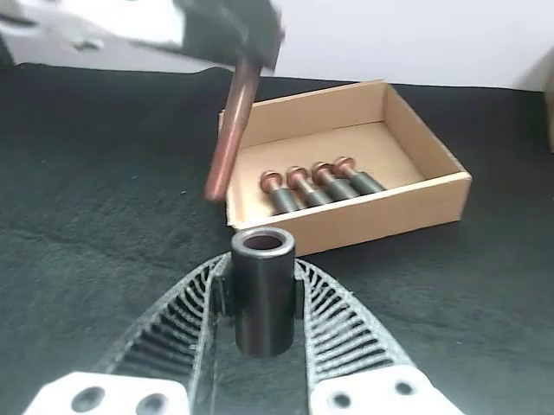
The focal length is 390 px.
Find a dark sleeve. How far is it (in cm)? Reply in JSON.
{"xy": [261, 298], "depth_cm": 12.1}
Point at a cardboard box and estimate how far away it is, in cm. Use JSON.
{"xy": [346, 220], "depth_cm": 26.0}
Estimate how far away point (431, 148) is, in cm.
30.5
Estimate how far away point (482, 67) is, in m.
0.409
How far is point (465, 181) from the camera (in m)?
0.256
